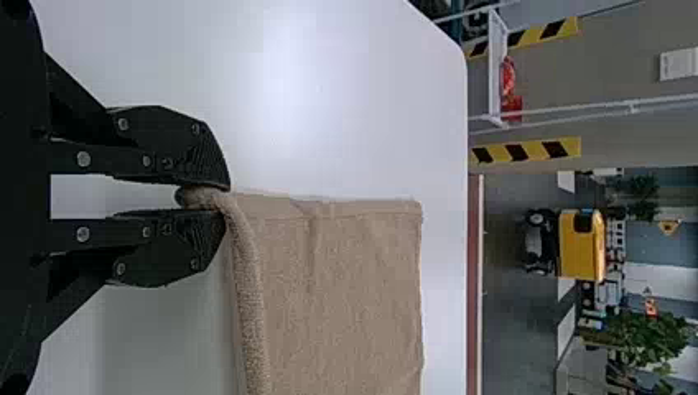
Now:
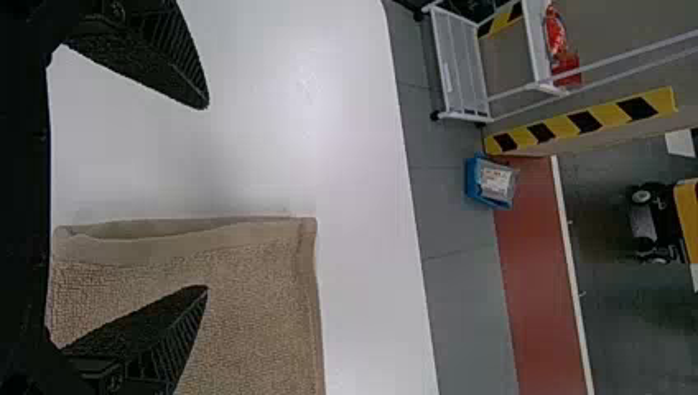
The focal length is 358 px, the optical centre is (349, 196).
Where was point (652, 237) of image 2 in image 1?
[538, 253]
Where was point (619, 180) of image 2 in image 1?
[523, 203]
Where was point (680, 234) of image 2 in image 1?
[558, 253]
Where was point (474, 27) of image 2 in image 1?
hidden
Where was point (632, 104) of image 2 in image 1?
[552, 145]
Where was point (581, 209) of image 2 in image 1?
[494, 223]
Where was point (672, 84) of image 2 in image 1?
[581, 135]
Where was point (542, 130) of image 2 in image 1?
[483, 153]
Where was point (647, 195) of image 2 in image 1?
[540, 218]
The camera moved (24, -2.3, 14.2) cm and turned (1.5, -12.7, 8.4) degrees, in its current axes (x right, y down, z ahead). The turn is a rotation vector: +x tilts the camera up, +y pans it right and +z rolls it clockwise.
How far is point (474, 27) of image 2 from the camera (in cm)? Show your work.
Match in image 1: hidden, so can't triangulate
Depth: about 194.8 cm
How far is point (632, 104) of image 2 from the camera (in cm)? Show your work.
Match in image 1: (552, 145)
Lens distortion: small
Corrected for the turn = (552, 145) rotated by (-1.5, 12.7, -8.4) degrees = (661, 106)
Shift in x = 661 - 632 = 29 px
Pixels from centre = 661 - 349 = 312 px
Depth = (focal length * move right - pixels from centre * move ahead) / shift = (358 * 24 - 312 * 14.2) / 29 = (8592 - 4430.4) / 29 = 4161.6 / 29 = 143.5 cm
